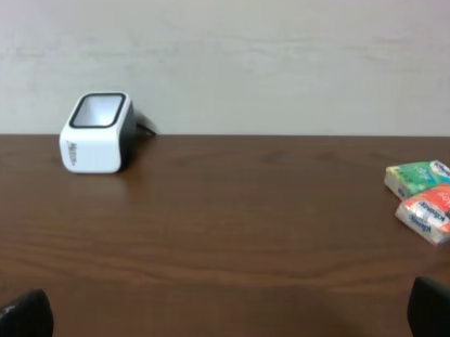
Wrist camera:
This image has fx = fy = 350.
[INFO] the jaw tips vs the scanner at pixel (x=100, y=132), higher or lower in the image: lower
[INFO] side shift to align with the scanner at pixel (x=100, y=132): 7 in to the left
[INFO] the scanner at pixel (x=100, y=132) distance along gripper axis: 15 in
